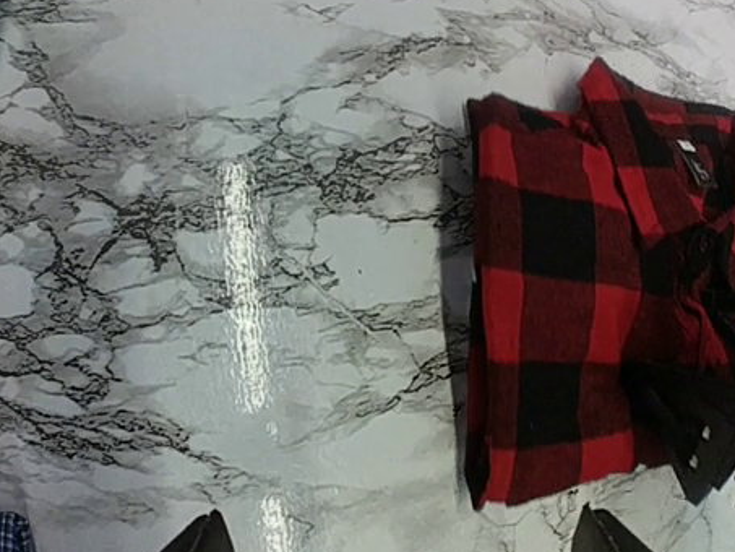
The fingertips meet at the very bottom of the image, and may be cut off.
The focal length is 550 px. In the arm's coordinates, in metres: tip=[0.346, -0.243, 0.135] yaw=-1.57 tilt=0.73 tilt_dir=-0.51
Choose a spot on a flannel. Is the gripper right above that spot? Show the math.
Flannel: at (620, 208)
Where the gripper would land: (277, 449)
Offset right in the picture ≈ 0.157 m
Offset up in the picture ≈ 0.106 m
Picture right, in the arm's axes = (cos(yaw), sin(yaw)) = (cos(-1.57), sin(-1.57)) = (0.001, -1.000)
Picture up, in the arm's axes = (-sin(yaw), cos(yaw)) = (1.000, 0.001)
Move = offset right * picture right + offset up * picture up = 0.157 * (0.001, -1.000) + 0.106 * (1.000, 0.001) = (0.106, -0.157) m
New position = tip + move = (0.346, -0.243) + (0.106, -0.157) = (0.452, -0.400) m
Length of the move = sqrt(0.106^2 + (-0.157)^2) = 0.189 m
Lined up (within 0.02 m)? 0.189 >= 0.02, so no
